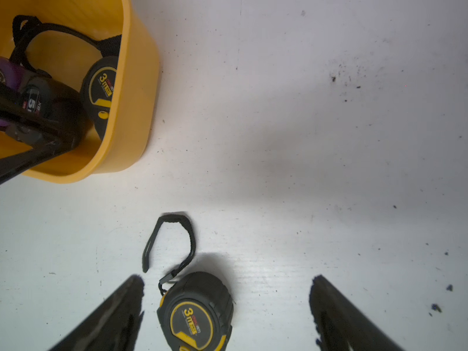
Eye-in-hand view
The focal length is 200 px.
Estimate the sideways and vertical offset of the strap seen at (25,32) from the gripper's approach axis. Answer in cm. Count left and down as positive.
[24.4, -12.5]
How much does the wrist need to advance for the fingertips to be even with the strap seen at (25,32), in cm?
22.2
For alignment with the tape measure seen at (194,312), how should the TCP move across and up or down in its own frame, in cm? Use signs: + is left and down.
[2.4, 7.6]
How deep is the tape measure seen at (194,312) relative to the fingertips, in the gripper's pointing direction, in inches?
1.3
